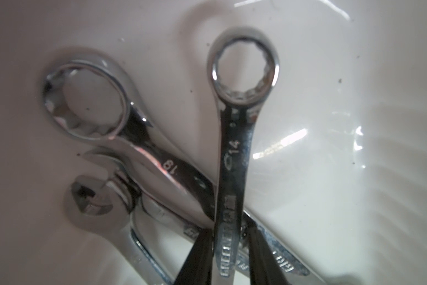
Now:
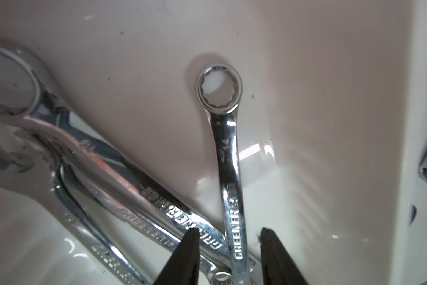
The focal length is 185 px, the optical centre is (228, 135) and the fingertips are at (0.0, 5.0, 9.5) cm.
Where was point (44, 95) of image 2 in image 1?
[130, 112]
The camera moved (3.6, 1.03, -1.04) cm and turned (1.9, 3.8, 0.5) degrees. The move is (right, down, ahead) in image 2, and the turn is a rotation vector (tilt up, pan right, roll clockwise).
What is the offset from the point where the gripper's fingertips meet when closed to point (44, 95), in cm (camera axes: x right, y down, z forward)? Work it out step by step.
Match in image 1: (130, 112)
Lens distortion: small
Without the rotation = (130, 112) rotated by (-1.9, -3.8, -0.5) degrees = (114, 118)
Disparity in x = 114 - 44 = 70 px
Pixels from centre = 114 - 228 = -114 px
Depth = (focal length × move right - pixels from centre × move ahead) / disparity = (185 × 3.6 - (-114) × (-1.04)) / 70 = (666 - 118.56) / 70 = 547.44 / 70 = 7.8 cm
Right of the camera = (x - centre x) × depth / focal length = (44 - 228) × 7.8 / 185 = -7.8 cm
Down from the camera = (y - centre y) × depth / focal length = (95 - 135) × 7.8 / 185 = -1.7 cm
Offset = (right, down, depth) - fingertips = (-7.8, -1.7, 7.8) - (0.0, 5.0, 9.5) = (-7.8, -6.7, -1.7) cm
Is that point where the fingertips would close? no
